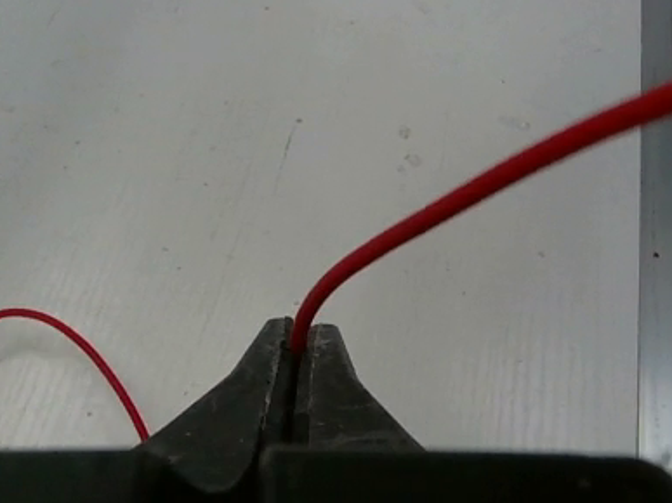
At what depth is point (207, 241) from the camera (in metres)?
0.280

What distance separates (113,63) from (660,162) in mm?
258

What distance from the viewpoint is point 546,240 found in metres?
0.286

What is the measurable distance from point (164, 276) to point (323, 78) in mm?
122

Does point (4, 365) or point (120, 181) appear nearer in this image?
point (4, 365)

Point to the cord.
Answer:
[533, 158]

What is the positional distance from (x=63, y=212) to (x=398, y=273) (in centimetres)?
14.2

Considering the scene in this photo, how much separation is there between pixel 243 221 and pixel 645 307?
0.548 feet

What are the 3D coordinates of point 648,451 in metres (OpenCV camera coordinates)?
(0.114, 0.073, 0.246)

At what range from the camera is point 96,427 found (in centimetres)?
24.3

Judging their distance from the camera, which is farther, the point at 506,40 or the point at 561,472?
the point at 506,40

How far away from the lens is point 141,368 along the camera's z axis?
25.4 centimetres

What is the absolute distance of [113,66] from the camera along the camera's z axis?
32.3 centimetres

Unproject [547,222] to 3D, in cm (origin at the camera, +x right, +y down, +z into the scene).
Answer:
(9.0, -1.2, 29.0)

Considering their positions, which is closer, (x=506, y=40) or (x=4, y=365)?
(x=4, y=365)

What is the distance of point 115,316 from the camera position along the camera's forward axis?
26.3 centimetres

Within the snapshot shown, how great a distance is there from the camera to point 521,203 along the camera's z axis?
295mm

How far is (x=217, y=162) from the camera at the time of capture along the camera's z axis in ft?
0.982
